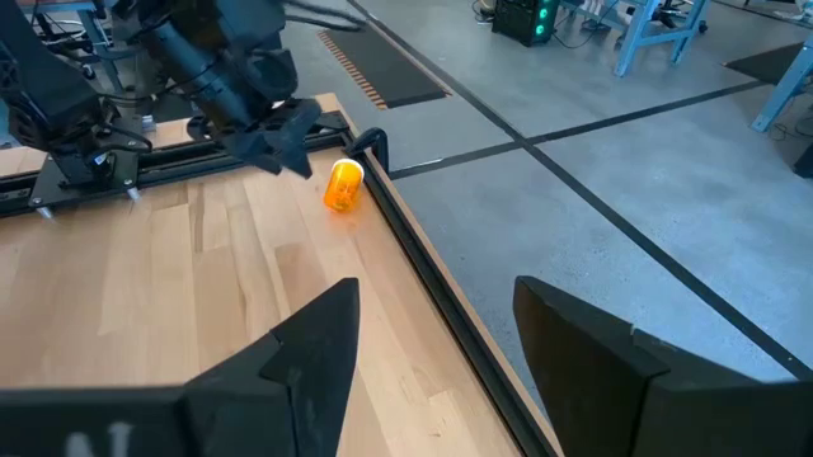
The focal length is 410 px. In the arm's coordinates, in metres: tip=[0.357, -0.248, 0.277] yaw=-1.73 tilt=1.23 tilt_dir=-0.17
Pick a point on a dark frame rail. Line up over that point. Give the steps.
Dark frame rail: at (419, 254)
Where the gripper would land: below the image
Gap right in the image ≈ 0.012 m
Gap up in the image ≈ 0.280 m
Image right, in the arm's axes = (cos(yaw), sin(yaw)) = (cos(-1.73), sin(-1.73)) = (-0.159, -0.987)
Image up, in the arm's axes = (-sin(yaw), cos(yaw)) = (0.987, -0.159)
Move = gap right × image right + gap up × image up = 0.012 × (-0.159, -0.987) + 0.280 × (0.987, -0.159) = (0.274, -0.056) m
Goal = tip + move = (0.357, -0.248) + (0.274, -0.056) = (0.631, -0.304) m
Distance to move = √(0.274² + (-0.056)²) = 0.280 m
Lined up before moving (within 0.02 m)? 0.280 ≥ 0.02, so no
